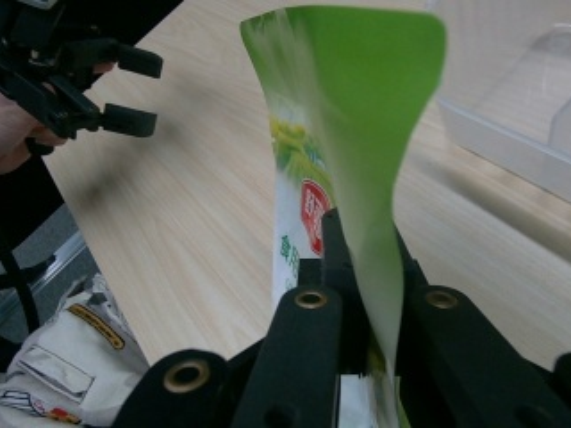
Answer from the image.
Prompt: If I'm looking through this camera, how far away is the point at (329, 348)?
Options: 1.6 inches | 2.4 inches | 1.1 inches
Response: 2.4 inches

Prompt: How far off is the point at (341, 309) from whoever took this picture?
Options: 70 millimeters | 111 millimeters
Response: 70 millimeters

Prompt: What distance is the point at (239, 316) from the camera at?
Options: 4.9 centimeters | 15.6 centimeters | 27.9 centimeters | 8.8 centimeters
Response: 27.9 centimeters

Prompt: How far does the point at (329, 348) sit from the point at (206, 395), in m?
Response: 0.019 meters

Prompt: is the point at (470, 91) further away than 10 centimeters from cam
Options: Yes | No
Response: Yes

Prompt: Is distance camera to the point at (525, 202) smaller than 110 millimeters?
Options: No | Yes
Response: No

